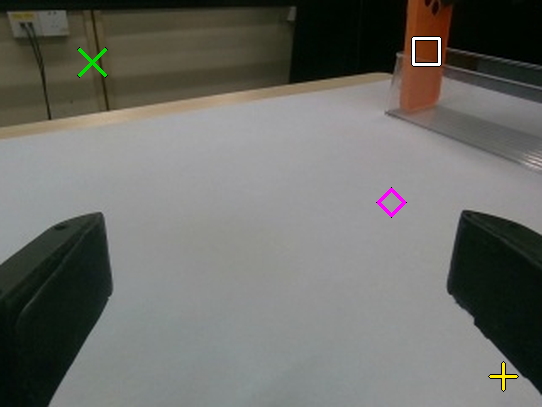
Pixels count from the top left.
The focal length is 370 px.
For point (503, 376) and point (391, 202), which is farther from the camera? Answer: point (391, 202)
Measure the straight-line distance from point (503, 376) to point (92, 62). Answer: ~1487 millimetres
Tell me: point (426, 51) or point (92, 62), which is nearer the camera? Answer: point (426, 51)
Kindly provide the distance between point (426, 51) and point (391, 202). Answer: ~251 millimetres
